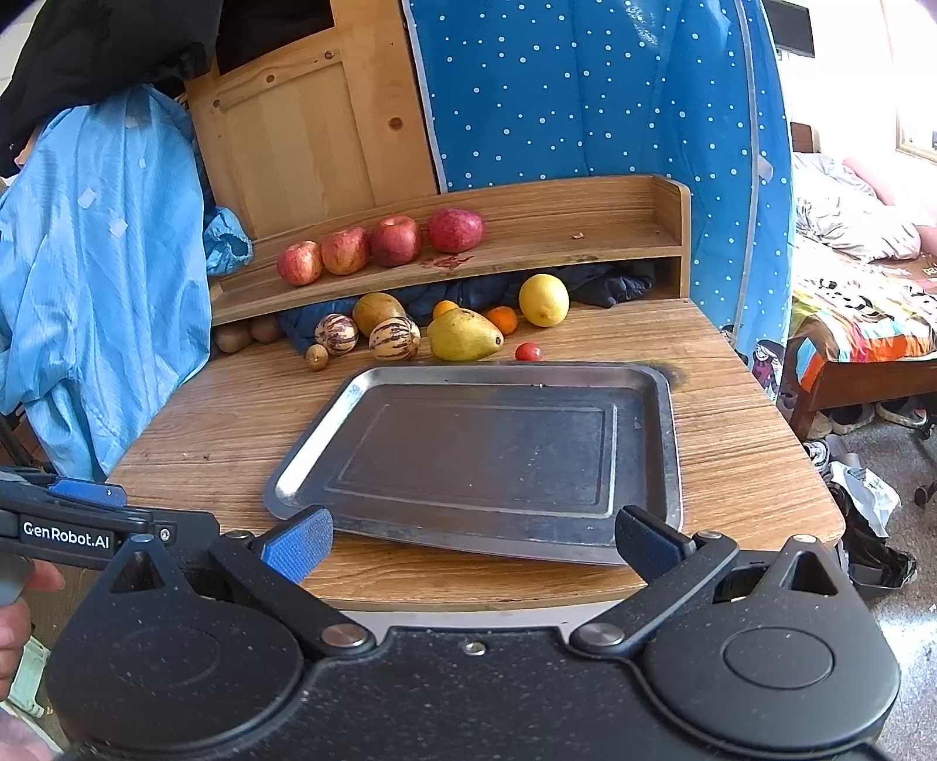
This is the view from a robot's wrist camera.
What 3D move in camera directions (left/right, up/down, forward/back) takes the lemon seen at (544, 297) to the position of the yellow pear seen at (460, 334)? (in centimeters) 8.7 left; 4.7 down; 3.7 back
Which vertical direction in the image is the tray seen at (512, 458) from the yellow pear? Answer up or down. down
Assess: is the yellow pear narrow enough for a finger spread of 3 centimetres? no
Can you confirm whether the lemon is narrower than 3 centimetres? no
To drag the blue dotted cloth seen at (557, 88) across to the tray seen at (512, 458), does it go up or down in the image? down
Which direction in the image, down or up, should the cherry tomato seen at (528, 352) be moved toward the blue dotted cloth seen at (557, 88)? up
